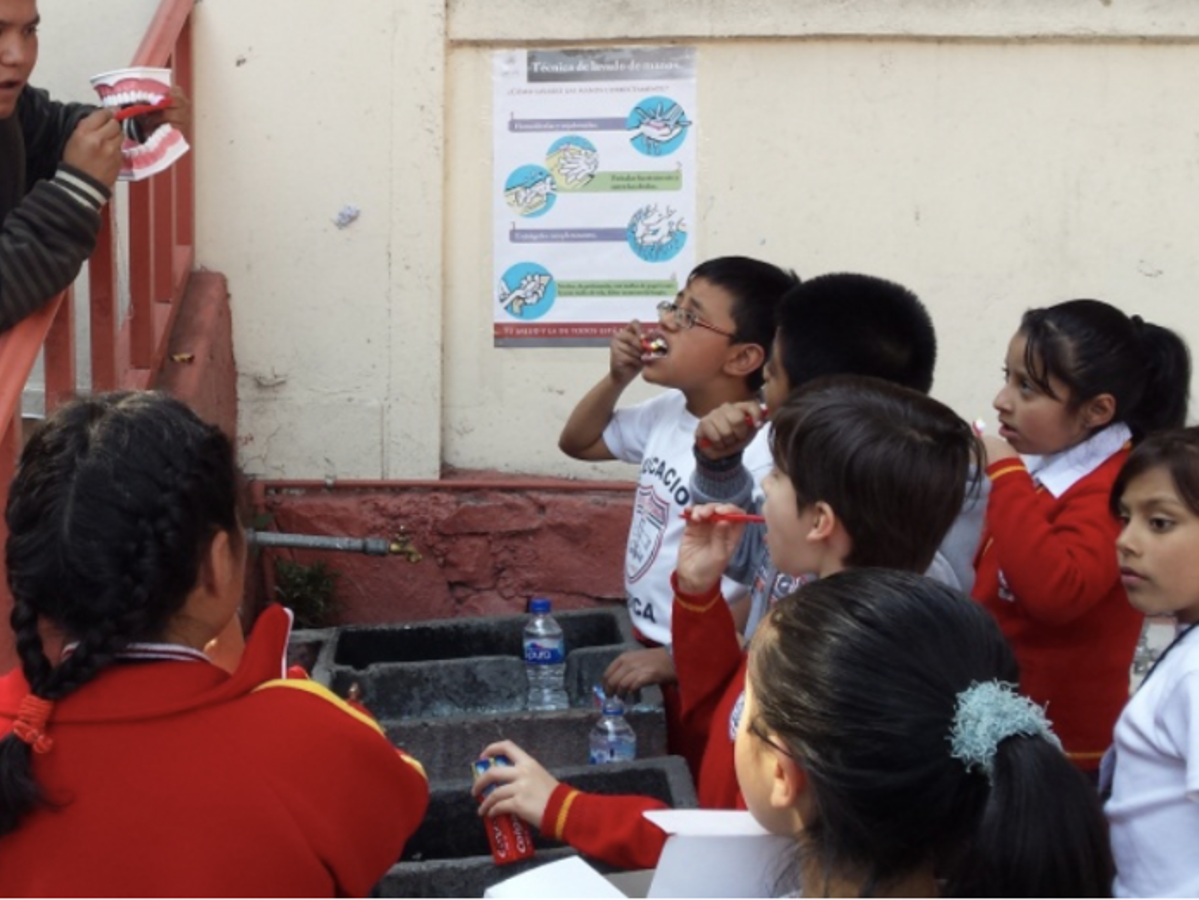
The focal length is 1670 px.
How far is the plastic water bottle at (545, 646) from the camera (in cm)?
375.4
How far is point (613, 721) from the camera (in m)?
3.320
